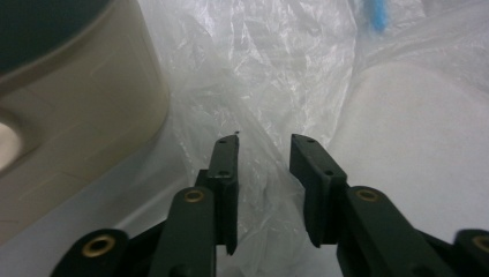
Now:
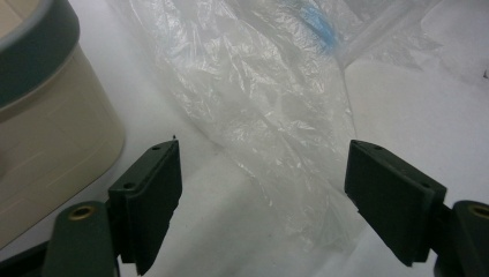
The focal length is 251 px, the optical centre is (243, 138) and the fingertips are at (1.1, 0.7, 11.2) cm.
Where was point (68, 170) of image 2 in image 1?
[109, 142]
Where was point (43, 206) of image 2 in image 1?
[80, 179]
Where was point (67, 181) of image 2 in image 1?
[106, 154]
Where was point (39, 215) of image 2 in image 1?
[76, 188]
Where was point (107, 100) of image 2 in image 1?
[155, 57]
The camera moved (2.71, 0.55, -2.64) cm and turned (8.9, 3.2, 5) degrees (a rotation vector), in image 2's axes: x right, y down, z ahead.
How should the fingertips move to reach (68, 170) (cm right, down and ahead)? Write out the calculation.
Same point in image 1: (109, 142)
Lens distortion: small
With the camera's turn undone = (109, 142) rotated by (-8.9, -3.2, -5) degrees = (90, 195)
Shift in y = 195 - 170 = 25 px
Pixels from centre = 195 - 138 = 57 px
Depth = (focal length * move down - pixels from centre * move ahead) / shift = (251 * 0.55 - 57 * (-2.64)) / 25 = (138.05 - (-150.48)) / 25 = 288.53 / 25 = 11.5 cm
Right of the camera = (x - centre x) * depth / focal length = (68 - 243) * 11.5 / 251 = -8.0 cm
Down from the camera = (y - centre y) * depth / focal length = (170 - 138) * 11.5 / 251 = 1.5 cm
From the fingertips = (right, down, depth) - fingertips = (-8.0, 1.5, 11.5) - (1.1, 0.7, 11.2) = (-9.1, 0.8, 0.3) cm
Is that point where the fingertips would close? no
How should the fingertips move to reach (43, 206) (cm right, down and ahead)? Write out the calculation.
Same point in image 1: (80, 179)
Lens distortion: small
With the camera's turn undone = (80, 179) rotated by (-8.9, -3.2, -5) degrees = (58, 239)
Shift in y = 239 - 206 = 33 px
Pixels from centre = 239 - 138 = 101 px
Depth = (focal length * move down - pixels from centre * move ahead) / shift = (251 * 0.55 - 101 * (-2.64)) / 33 = (138.05 - (-266.64)) / 33 = 404.69 / 33 = 12.3 cm
Right of the camera = (x - centre x) * depth / focal length = (43 - 243) * 12.3 / 251 = -9.8 cm
Down from the camera = (y - centre y) * depth / focal length = (206 - 138) * 12.3 / 251 = 3.3 cm
From the fingertips = (right, down, depth) - fingertips = (-9.8, 3.3, 12.3) - (1.1, 0.7, 11.2) = (-10.9, 2.6, 1.1) cm
Is that point where the fingertips would close? no
